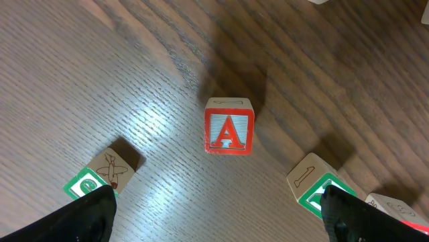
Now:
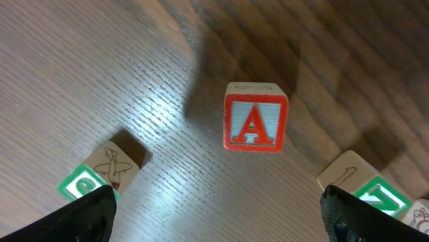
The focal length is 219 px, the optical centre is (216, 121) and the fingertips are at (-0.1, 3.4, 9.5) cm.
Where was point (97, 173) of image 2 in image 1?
[99, 175]
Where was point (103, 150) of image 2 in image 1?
[103, 155]
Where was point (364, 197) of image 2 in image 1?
[319, 190]
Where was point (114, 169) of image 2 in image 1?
[113, 172]
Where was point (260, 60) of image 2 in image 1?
[235, 80]
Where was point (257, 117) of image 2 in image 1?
[230, 126]
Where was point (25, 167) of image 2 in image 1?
[31, 172]
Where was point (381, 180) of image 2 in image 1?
[332, 176]
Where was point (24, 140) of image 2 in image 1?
[32, 148]
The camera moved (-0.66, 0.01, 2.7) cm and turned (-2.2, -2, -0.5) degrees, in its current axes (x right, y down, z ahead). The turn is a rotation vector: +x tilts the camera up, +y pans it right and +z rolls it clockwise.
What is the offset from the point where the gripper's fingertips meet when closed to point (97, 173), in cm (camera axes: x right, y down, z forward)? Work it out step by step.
In image 1: (99, 175)
Lens distortion: small
With the camera's turn undone = (99, 175) rotated by (2.2, 2, 0.5) degrees = (109, 164)
Shift in x = 109 - 97 = 12 px
Pixels from centre = 109 - 216 = -107 px
Depth = (focal length * move right - pixels from centre * move ahead) / shift = (219 * (-0.66) - (-107) * 2.7) / 12 = (-144.54 - (-288.9)) / 12 = 144.36 / 12 = 12.0 cm
Right of the camera = (x - centre x) * depth / focal length = (97 - 216) * 12.0 / 219 = -6.5 cm
Down from the camera = (y - centre y) * depth / focal length = (173 - 121) * 12.0 / 219 = 2.8 cm
From the fingertips = (right, down, depth) - fingertips = (-6.5, 2.8, 12.0) - (-0.1, 3.4, 9.5) = (-6.4, -0.6, 2.5) cm
Would closing now pinch that exact spot? no
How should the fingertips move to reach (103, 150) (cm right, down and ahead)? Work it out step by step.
In image 1: (103, 155)
Lens distortion: small
With the camera's turn undone = (103, 155) rotated by (2.2, 2, 0.5) degrees = (113, 145)
Shift in x = 113 - 103 = 10 px
Pixels from centre = 113 - 216 = -103 px
Depth = (focal length * move right - pixels from centre * move ahead) / shift = (219 * (-0.66) - (-103) * 2.7) / 10 = (-144.54 - (-278.1)) / 10 = 133.56 / 10 = 13.4 cm
Right of the camera = (x - centre x) * depth / focal length = (103 - 216) * 13.4 / 219 = -6.9 cm
Down from the camera = (y - centre y) * depth / focal length = (150 - 121) * 13.4 / 219 = 1.8 cm
From the fingertips = (right, down, depth) - fingertips = (-6.9, 1.8, 13.4) - (-0.1, 3.4, 9.5) = (-6.8, -1.6, 3.9) cm
Would closing now pinch that exact spot? no
